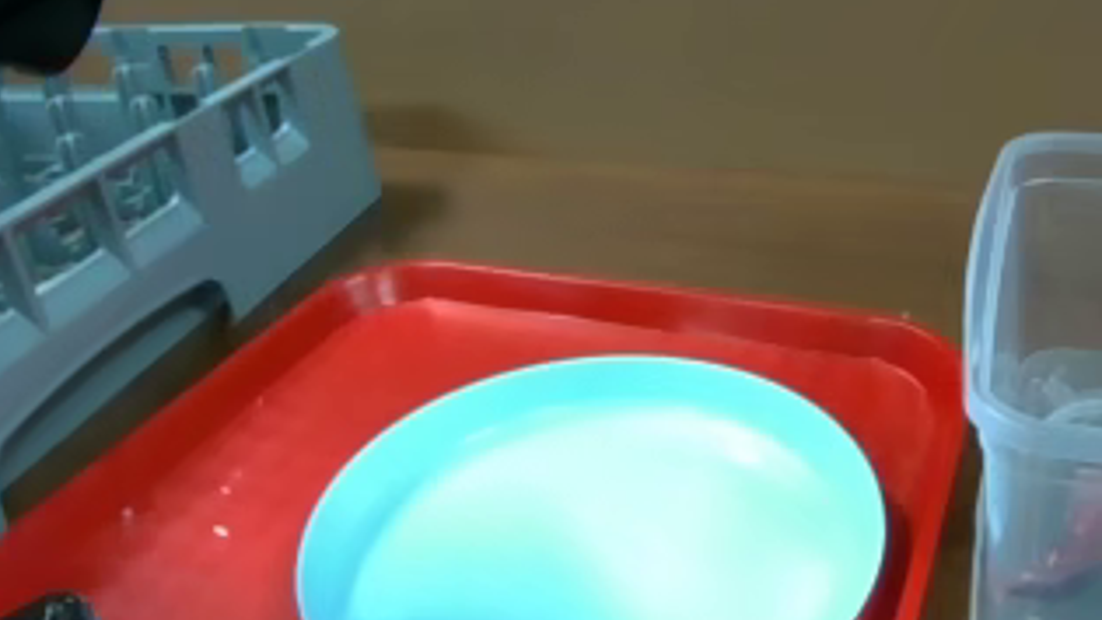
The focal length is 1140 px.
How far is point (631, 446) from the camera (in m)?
0.418
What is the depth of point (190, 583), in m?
0.375
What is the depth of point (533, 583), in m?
0.360
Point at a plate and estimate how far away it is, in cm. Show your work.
Pixel: (596, 541)
Opposite edges: (299, 565), (879, 565)
Size in the image = 879 - 299 = 580 px
Physical size ≈ 18.0 cm
Depth = focal length × physical size / size in the image = 1140 × 18.0 / 580 = 35.4 cm
